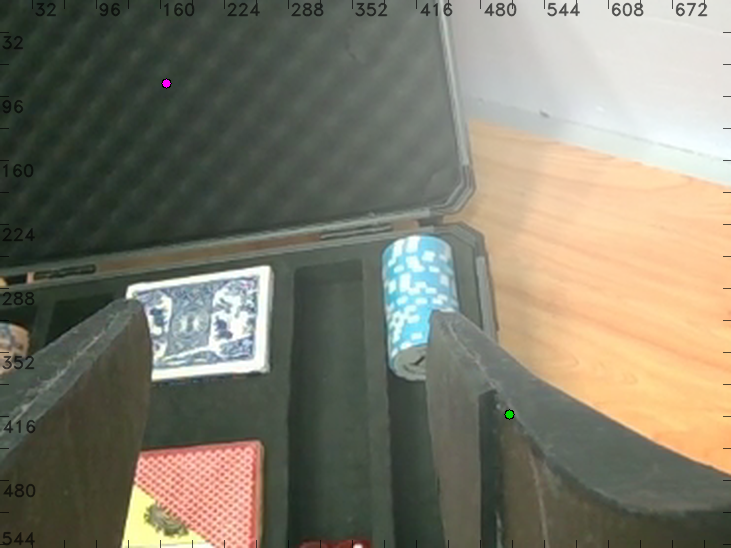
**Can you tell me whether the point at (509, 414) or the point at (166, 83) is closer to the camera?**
point at (509, 414)

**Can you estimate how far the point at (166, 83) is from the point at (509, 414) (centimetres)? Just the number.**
46.4

